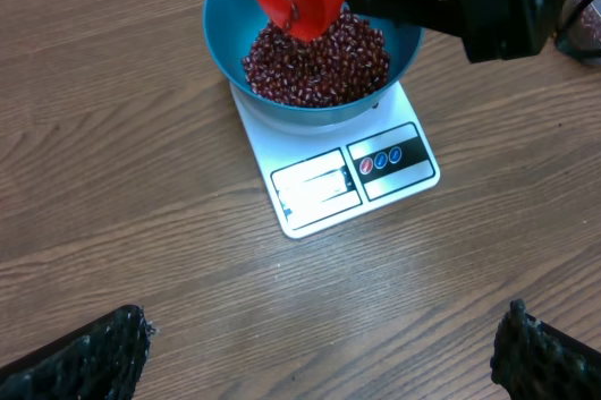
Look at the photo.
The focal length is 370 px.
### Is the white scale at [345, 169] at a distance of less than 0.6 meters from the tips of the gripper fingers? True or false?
True

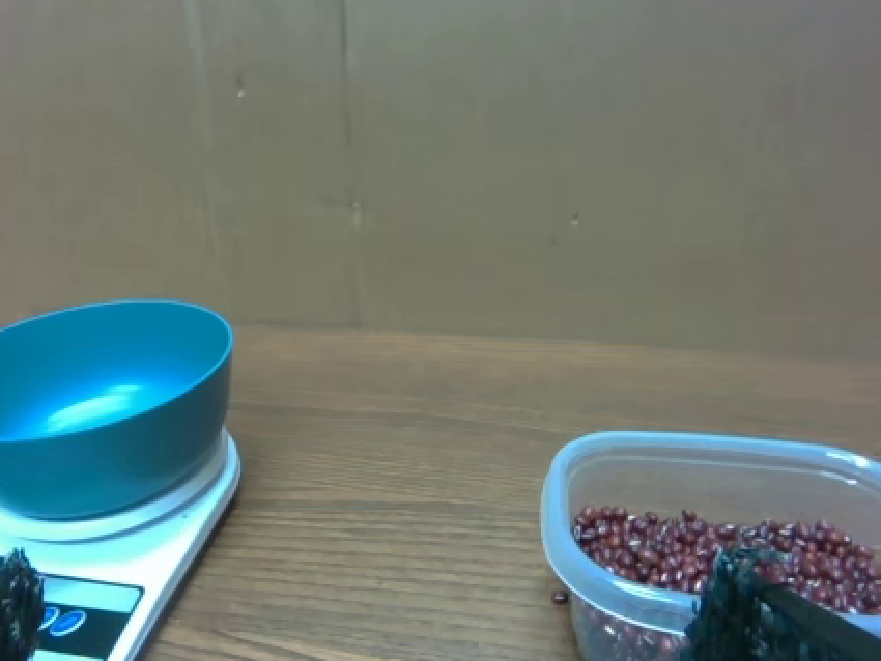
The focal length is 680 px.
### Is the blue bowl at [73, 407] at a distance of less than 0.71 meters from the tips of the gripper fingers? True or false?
True

